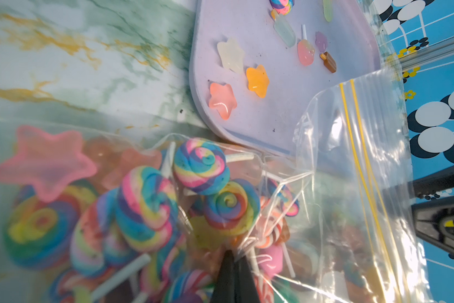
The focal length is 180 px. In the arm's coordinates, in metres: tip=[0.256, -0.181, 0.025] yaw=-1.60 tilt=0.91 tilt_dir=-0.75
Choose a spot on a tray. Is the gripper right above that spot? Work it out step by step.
Tray: pixel (272, 114)
Going straight down, the gripper lands at: (214, 252)
Offset right in the picture ≈ 0.053 m
Offset up in the picture ≈ 0.090 m
Picture right, in the arm's axes = (cos(yaw), sin(yaw)) = (cos(-1.60), sin(-1.60)) = (-0.029, -1.000)
Picture up, in the arm's axes = (-sin(yaw), cos(yaw)) = (1.000, -0.029)
Move = offset right · picture right + offset up · picture up = 0.053 · (-0.029, -1.000) + 0.090 · (1.000, -0.029) = (0.088, -0.056) m
New position = tip + move = (0.256, -0.181) + (0.088, -0.056) = (0.344, -0.237) m
Length of the move = √(0.088² + (-0.056)²) = 0.104 m
Lined up (within 0.02 m)? 0.104 ≥ 0.02, so no
